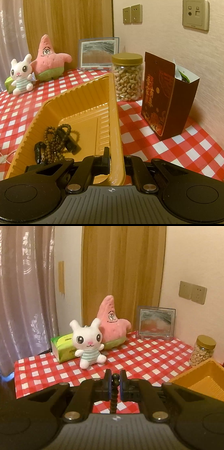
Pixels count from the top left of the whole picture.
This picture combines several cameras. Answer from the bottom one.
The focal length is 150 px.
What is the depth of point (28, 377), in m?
0.490
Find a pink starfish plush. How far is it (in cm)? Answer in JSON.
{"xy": [112, 323], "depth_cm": 65.5}
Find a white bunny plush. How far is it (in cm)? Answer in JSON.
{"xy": [89, 343], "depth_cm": 55.3}
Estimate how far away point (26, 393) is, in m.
0.418
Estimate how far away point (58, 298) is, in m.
1.179
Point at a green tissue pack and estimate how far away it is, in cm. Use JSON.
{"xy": [61, 349], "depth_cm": 56.3}
